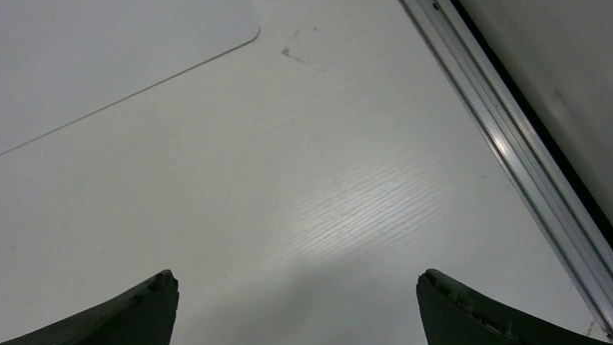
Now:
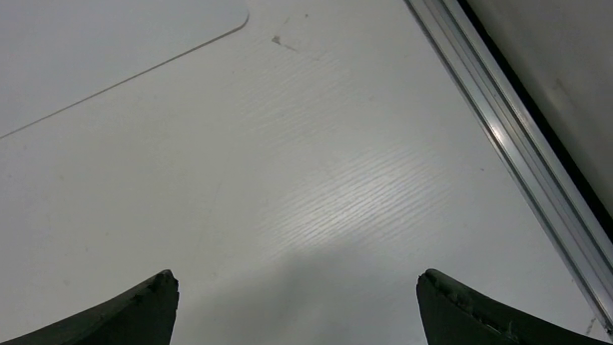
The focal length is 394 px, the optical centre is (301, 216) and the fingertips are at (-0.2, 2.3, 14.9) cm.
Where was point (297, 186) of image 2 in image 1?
[304, 192]
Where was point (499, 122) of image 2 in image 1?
[500, 131]
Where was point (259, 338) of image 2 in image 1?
[265, 341]
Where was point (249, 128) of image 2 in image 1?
[259, 137]
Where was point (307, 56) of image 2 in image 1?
[316, 68]
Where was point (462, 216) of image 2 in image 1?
[465, 222]
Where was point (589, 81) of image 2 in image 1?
[586, 92]
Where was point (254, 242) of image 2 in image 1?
[262, 245]
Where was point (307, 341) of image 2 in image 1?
[313, 344]
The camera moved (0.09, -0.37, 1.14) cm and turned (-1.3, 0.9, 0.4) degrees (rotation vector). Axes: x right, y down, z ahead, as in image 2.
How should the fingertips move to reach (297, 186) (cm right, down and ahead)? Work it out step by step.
Same point in image 1: (304, 192)
Lens distortion: small
Corrected for the turn = (304, 192) rotated by (1.3, -0.9, -0.4) degrees = (298, 183)
Parallax in y = 183 - 186 = -3 px, too small to triangulate
Estimated depth: about 31.4 cm
Right of the camera = (x - centre x) * depth / focal length = (297 - 301) * 31.4 / 394 = -0.3 cm
Down from the camera = (y - centre y) * depth / focal length = (186 - 216) * 31.4 / 394 = -2.4 cm
Offset = (right, down, depth) - fingertips = (-0.3, -2.4, 31.4) - (-0.2, 2.3, 14.9) = (-0.1, -4.7, 16.5) cm
Is that point where the fingertips would close? no
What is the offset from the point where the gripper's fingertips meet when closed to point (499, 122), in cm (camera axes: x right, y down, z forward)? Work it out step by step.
Same point in image 1: (500, 131)
Lens distortion: small
Corrected for the turn = (500, 131) rotated by (1.3, -0.9, -0.4) degrees = (493, 121)
Parallax in x = 493 - 499 = -6 px, too small to triangulate
Estimated depth: about 30.9 cm
Right of the camera: about 15.7 cm
Down from the camera: about -7.5 cm
Offset = (right, down, depth) - fingertips = (15.7, -7.5, 30.9) - (-0.2, 2.3, 14.9) = (15.9, -9.8, 16.0) cm
Is that point where the fingertips would close? no
